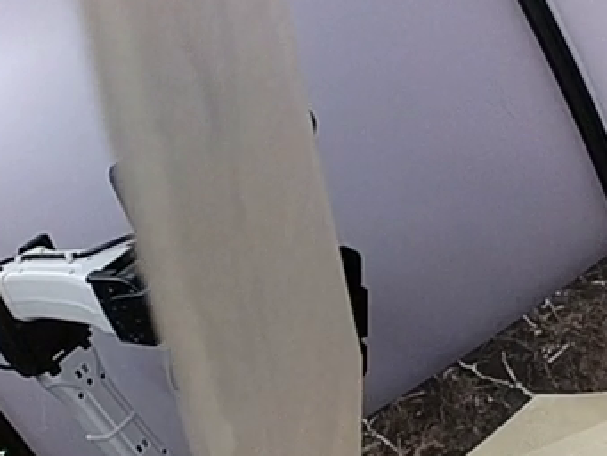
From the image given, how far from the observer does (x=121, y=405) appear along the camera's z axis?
61.5cm

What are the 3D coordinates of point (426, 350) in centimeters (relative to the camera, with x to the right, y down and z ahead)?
(18.5, 18.3, 89.4)

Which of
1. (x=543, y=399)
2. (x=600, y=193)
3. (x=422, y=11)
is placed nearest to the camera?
(x=543, y=399)

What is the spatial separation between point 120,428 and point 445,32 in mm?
670

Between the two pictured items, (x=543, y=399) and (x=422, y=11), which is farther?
(x=422, y=11)

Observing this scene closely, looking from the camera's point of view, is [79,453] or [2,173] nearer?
[2,173]

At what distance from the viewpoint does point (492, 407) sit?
0.717m

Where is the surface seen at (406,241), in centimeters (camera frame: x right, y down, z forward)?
(14.7, 1.9, 86.4)

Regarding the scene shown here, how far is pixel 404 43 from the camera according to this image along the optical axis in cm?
82.0

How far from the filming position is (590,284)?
0.828m

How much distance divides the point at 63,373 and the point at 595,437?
55.7 cm

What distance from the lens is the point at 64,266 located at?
47.2 cm

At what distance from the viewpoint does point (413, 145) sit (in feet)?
2.769

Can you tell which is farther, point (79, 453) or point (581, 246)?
point (581, 246)

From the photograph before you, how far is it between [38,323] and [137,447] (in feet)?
0.558

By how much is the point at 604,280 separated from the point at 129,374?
70.0cm

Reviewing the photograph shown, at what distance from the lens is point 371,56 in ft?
2.672

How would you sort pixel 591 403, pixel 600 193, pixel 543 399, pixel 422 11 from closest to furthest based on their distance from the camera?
pixel 591 403 < pixel 543 399 < pixel 422 11 < pixel 600 193

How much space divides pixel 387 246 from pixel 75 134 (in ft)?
1.501

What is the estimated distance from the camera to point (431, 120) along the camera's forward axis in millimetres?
843

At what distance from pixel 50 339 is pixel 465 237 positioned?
1.922 feet

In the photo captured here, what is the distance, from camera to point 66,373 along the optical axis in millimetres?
584

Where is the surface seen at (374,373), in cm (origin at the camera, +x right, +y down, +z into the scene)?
(10.6, 21.6, 89.0)
